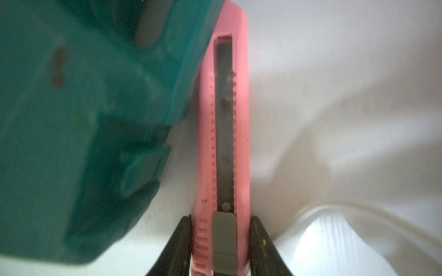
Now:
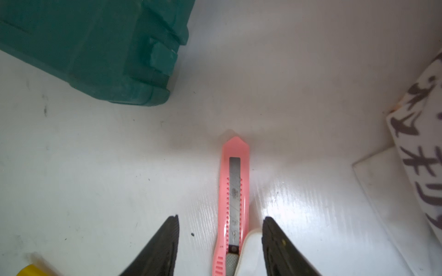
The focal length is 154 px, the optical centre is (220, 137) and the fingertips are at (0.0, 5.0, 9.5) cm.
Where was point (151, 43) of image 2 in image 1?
[123, 162]
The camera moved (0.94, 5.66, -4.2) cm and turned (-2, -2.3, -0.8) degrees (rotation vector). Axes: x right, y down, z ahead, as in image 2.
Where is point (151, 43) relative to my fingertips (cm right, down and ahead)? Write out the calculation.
Match in image 1: (123, 162)
Lens distortion: small
Without the rotation = (123, 162) rotated by (2, 2.3, 0.8) degrees = (132, 155)
Shift in y = 155 − 43 = 112 px
Pixels from centre = 155 − 137 = 18 px
Depth = (focal length × move down − pixels from centre × move ahead) ÷ shift = (154 × 5.66 − 18 × (-4.2)) ÷ 112 = (871.64 − (-75.6)) ÷ 112 = 947.24 ÷ 112 = 8.5 cm
Right of the camera ≈ -3.8 cm
Down from the camera ≈ -4.8 cm
From the fingertips = (right, down, depth) − fingertips = (-3.8, -4.8, 8.5) − (0.0, 5.0, 9.5) = (-3.8, -9.8, -1.0) cm
Would closing now pinch that exact spot? no
